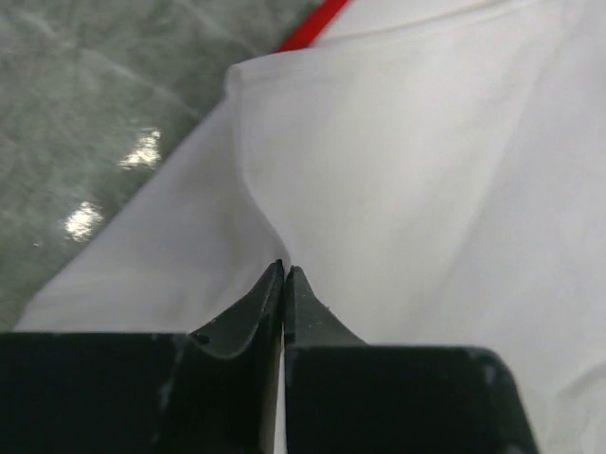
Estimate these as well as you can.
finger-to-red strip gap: 4.0 inches
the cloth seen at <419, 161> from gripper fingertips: 3.4 inches
